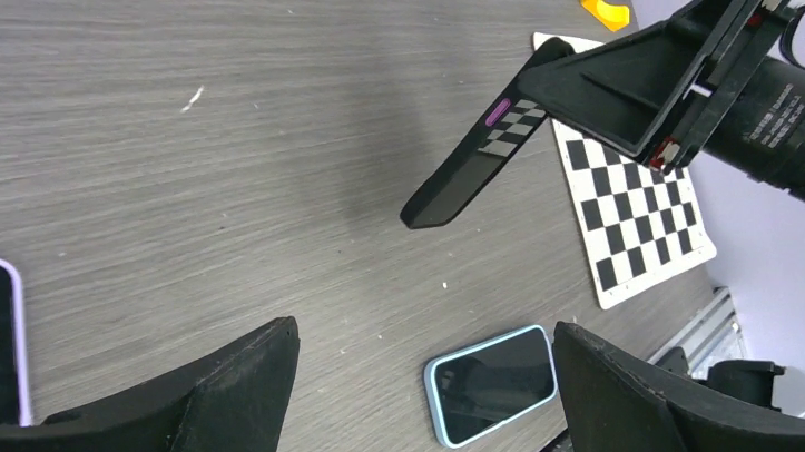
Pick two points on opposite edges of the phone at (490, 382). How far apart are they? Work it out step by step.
Physical size: about 7.7 cm
Endpoints: (477, 344), (505, 423)
Size in the image = sqrt((505 - 477)^2 + (423 - 344)^2) = 84 px
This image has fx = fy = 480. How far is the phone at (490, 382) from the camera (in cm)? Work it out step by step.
Distance from the camera = focal length * physical size / size in the image = 480 * 7.7 / 84 = 44.0 cm
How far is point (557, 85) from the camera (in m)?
0.26
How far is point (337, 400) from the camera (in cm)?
35.5
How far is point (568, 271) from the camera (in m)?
0.54
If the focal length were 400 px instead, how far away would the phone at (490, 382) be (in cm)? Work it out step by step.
Distance from the camera = focal length * physical size / size in the image = 400 * 7.7 / 84 = 36.7 cm
